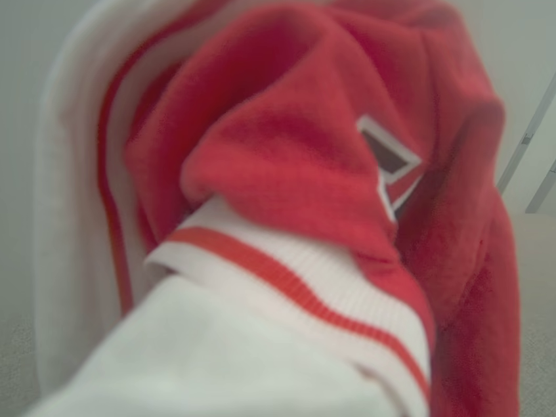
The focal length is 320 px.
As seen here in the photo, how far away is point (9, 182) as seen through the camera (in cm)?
45.0

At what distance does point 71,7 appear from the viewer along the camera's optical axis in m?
0.384

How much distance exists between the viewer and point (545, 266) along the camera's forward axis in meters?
0.371

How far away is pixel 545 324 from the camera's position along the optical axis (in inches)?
11.11

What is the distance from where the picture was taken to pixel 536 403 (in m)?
0.211

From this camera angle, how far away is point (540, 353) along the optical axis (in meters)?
0.251

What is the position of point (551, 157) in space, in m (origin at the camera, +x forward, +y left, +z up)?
(0.783, -0.732, 0.137)

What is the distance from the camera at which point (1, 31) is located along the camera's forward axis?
0.369 metres

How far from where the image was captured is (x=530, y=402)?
21.0 centimetres

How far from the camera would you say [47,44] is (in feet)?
1.289

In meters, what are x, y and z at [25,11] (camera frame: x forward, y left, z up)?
(0.369, 0.273, 0.214)

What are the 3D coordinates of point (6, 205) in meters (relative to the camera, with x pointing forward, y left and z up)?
(0.463, 0.362, 0.003)
